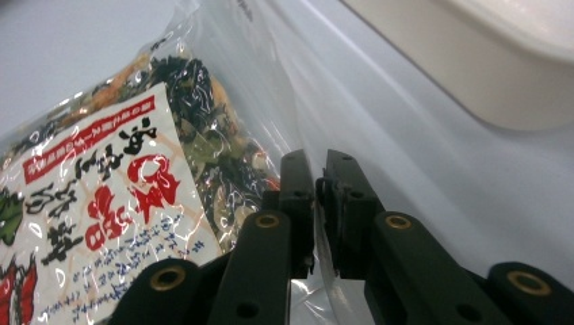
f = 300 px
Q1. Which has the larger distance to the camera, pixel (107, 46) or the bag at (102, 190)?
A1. Pixel (107, 46)

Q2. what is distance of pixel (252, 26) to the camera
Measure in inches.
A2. 6.6 inches

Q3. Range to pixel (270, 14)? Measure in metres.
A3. 0.168 metres

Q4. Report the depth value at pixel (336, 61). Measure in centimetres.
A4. 14.6 centimetres

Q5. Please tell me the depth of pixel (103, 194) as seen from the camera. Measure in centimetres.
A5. 13.1 centimetres

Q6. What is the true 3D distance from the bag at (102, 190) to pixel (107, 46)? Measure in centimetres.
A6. 12.3 centimetres

